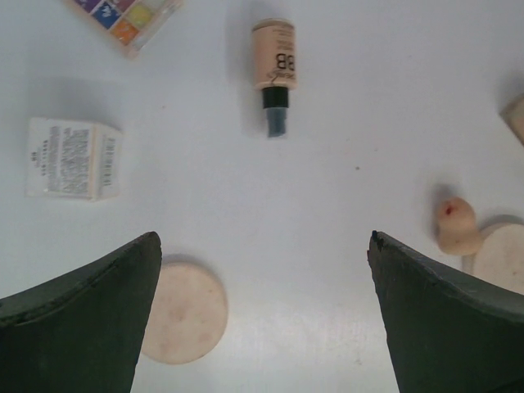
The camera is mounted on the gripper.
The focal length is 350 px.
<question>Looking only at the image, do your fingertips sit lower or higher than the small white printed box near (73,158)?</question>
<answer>Lower.</answer>
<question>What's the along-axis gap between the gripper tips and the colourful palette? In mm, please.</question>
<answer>223 mm.</answer>
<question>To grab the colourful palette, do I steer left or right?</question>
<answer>Left.</answer>
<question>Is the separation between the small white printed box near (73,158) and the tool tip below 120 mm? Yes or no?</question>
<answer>No.</answer>
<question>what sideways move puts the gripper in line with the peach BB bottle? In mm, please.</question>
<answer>Right: 6 mm.</answer>
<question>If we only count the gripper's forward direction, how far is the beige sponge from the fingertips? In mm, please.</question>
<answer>100 mm.</answer>
